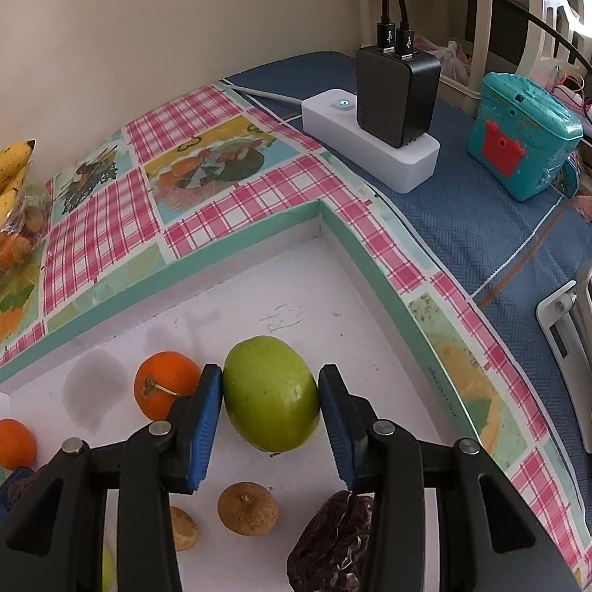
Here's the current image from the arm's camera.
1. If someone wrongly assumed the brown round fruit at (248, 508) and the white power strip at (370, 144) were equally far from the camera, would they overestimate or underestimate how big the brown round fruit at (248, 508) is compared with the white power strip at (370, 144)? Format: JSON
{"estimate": "overestimate"}
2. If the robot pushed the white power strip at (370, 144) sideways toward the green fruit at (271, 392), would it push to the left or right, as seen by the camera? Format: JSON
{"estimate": "left"}
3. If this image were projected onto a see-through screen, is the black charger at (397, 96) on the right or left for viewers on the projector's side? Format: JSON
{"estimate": "right"}
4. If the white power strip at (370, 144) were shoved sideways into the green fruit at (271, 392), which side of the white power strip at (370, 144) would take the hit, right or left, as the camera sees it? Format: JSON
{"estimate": "left"}
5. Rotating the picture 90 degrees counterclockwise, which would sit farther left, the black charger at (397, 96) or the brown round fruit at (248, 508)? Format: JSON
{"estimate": "the black charger"}
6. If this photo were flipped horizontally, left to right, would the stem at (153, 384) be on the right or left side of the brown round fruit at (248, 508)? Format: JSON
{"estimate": "right"}
